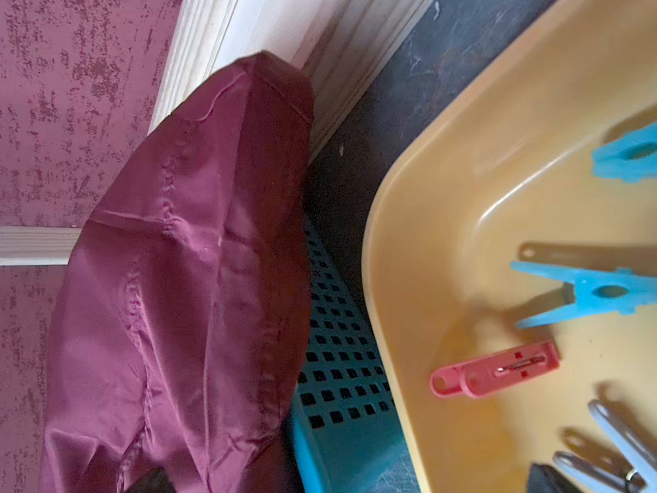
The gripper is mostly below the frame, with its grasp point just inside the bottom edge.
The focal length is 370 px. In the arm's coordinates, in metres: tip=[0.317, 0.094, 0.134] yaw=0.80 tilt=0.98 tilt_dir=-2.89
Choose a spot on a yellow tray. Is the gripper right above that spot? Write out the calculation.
Yellow tray: at (480, 131)
Going straight down, the gripper lands at: (550, 398)
Error right in the picture ≈ -0.007 m
Error up in the picture ≈ 0.103 m
Picture right, in the arm's axes = (cos(yaw), sin(yaw)) = (cos(0.80), sin(0.80)) = (0.697, 0.717)
Picture up, in the arm's axes = (-sin(yaw), cos(yaw)) = (-0.717, 0.697)
Move = error right × picture right + error up × picture up = -0.007 × (0.697, 0.717) + 0.103 × (-0.717, 0.697) = (-0.079, 0.067) m
New position = tip + move = (0.317, 0.094) + (-0.079, 0.067) = (0.238, 0.161) m
Length of the move = √((-0.079)² + 0.067²) = 0.104 m
Lined up (within 0.02 m)? 0.104 ≥ 0.02, so no
